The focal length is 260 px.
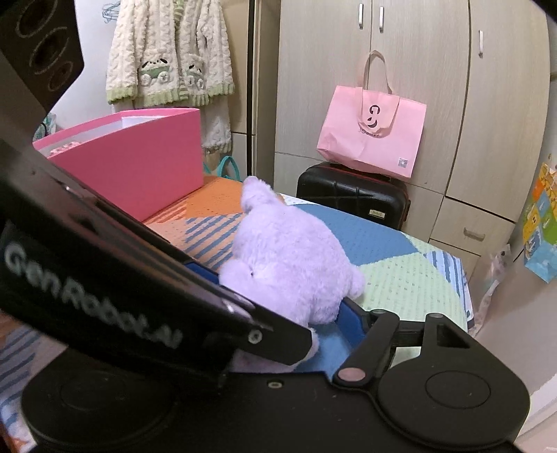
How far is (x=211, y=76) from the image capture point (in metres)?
0.925

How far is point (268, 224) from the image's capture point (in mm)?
126

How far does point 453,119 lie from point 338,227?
0.748 m

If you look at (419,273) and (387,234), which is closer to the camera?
(419,273)

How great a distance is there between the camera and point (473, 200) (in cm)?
73.2

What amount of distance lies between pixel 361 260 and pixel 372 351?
0.174 meters

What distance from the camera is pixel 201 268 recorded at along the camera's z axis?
0.122 metres

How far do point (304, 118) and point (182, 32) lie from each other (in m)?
0.640

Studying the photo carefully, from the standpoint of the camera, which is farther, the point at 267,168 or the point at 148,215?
the point at 267,168

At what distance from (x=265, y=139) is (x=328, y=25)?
638 millimetres

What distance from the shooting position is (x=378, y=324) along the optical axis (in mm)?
88

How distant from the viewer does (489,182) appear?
26.29 inches

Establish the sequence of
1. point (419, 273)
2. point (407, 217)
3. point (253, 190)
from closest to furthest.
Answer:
point (253, 190) → point (419, 273) → point (407, 217)

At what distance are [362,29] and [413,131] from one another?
1.344 ft

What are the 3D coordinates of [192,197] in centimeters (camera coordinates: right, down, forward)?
(-10.8, -5.8, 32.6)

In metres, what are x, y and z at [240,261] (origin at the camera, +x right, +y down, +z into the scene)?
(-0.016, 0.010, 0.120)

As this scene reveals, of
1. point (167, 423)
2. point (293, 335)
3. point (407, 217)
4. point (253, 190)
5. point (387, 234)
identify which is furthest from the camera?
point (407, 217)

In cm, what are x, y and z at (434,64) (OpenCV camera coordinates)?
(52.2, -57.6, 57.8)

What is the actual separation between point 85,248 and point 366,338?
0.081m

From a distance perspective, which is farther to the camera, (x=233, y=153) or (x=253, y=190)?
(x=233, y=153)

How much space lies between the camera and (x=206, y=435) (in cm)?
3.8

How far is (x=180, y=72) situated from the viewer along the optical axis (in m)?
0.830

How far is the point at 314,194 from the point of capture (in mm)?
809
